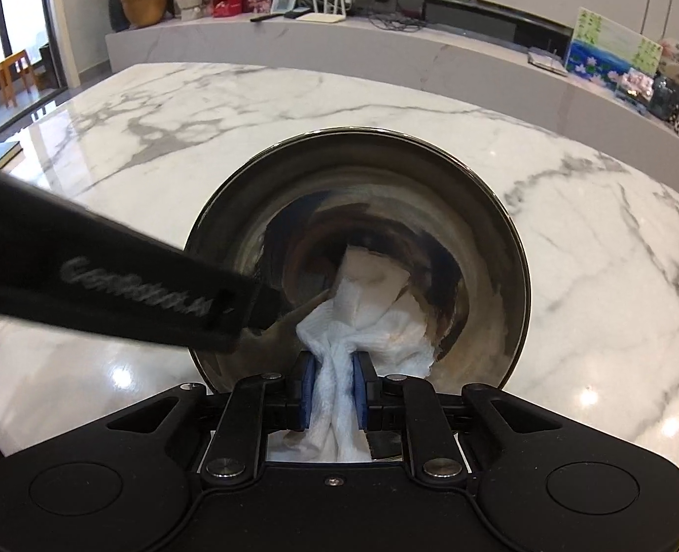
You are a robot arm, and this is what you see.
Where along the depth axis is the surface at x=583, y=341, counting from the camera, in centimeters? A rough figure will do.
Depth: 20 centimeters.
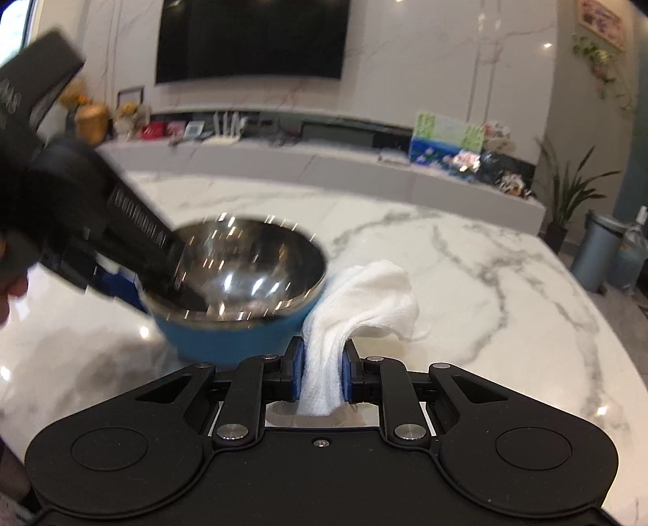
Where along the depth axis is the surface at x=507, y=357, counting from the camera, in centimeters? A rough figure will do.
Depth: 23 centimeters.
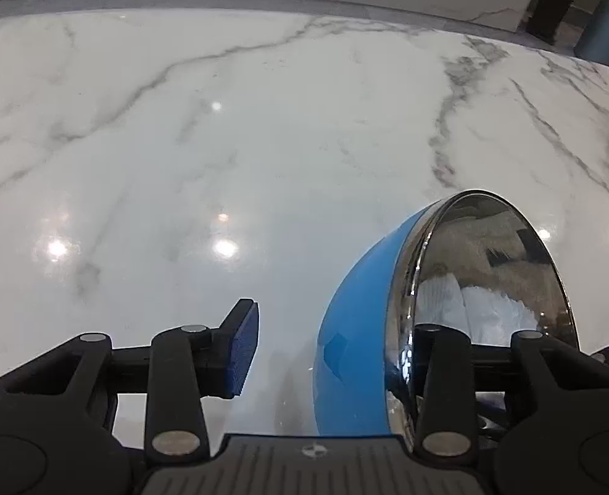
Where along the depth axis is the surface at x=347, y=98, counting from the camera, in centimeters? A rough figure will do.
Depth: 34 centimeters.
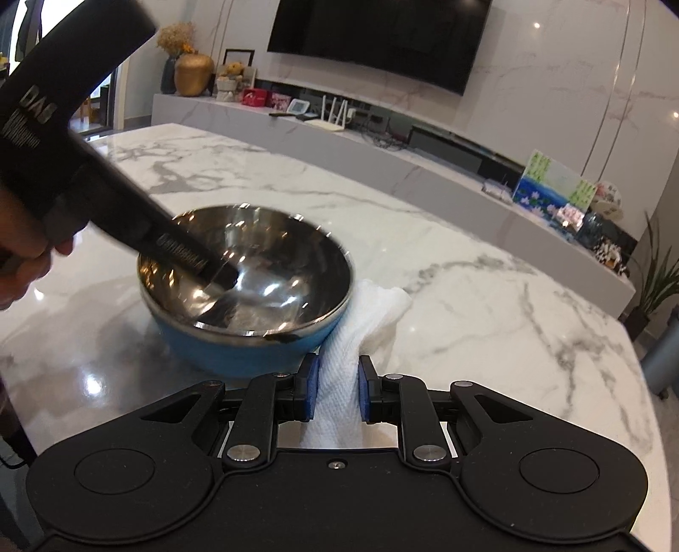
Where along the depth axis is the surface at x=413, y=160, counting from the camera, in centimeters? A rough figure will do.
Depth: 140 centimeters.
